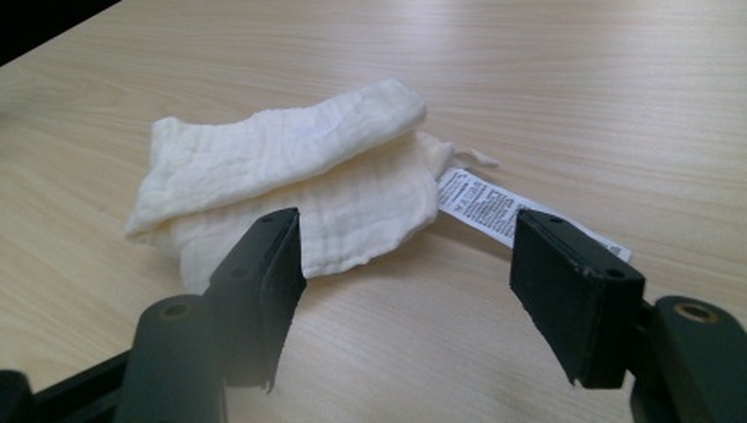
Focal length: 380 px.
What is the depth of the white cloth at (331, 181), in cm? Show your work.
Actual size ≈ 15.5 cm
Endpoints: (131, 216), (447, 161)
Size in the image = √((447 − 131)² + (216 − 161)²) = 321 px
Depth = focal length × actual size / size in the image = 380 × 15.5 / 321 = 18.3 cm
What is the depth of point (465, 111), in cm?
23.4
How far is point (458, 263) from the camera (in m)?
0.166
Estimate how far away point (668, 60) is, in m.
0.228
